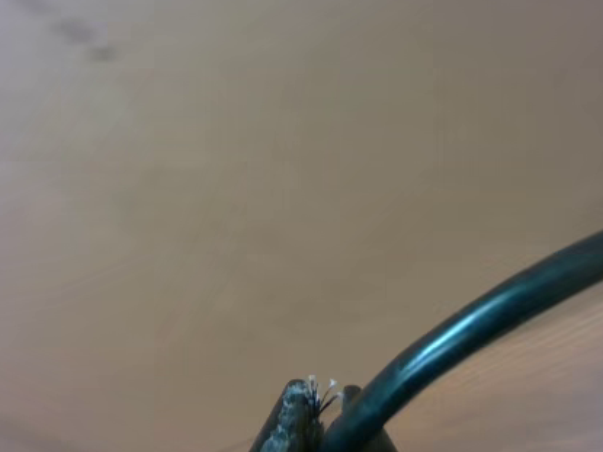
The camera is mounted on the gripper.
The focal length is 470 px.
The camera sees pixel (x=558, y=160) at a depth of 38.4 cm.
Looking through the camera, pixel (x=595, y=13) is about 30.4 cm away.
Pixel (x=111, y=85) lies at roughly 39.7 cm from the camera.
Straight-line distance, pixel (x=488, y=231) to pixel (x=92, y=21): 38.1 cm.
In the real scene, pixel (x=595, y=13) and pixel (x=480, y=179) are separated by 15.1 cm, point to point.
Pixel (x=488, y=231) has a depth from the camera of 44.8 cm.
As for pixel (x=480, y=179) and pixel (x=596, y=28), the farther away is pixel (x=480, y=179).
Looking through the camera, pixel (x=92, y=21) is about 36.0 cm away.
